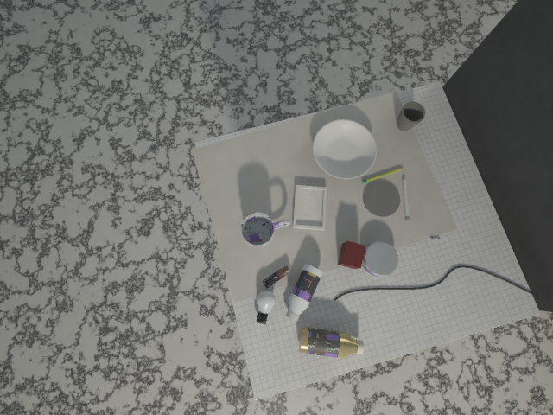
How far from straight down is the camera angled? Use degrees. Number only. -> 13
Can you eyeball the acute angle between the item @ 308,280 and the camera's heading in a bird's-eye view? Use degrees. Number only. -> 24
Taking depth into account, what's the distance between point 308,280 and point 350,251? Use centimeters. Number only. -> 11.9
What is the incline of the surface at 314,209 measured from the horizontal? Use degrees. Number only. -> 0
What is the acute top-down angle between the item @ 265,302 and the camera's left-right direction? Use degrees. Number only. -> 77
